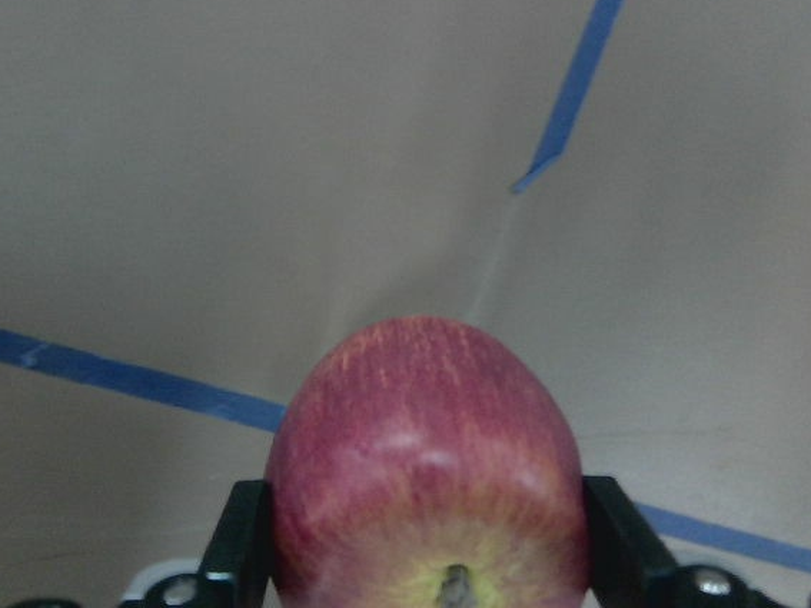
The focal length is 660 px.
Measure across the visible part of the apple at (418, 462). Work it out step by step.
True size ≈ 6.9 cm
Endpoints: (268, 462), (578, 462)
Apparent size = 578 - 268 = 310 px
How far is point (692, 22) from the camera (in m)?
0.241
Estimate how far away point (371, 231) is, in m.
0.225
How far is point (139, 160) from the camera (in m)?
0.206
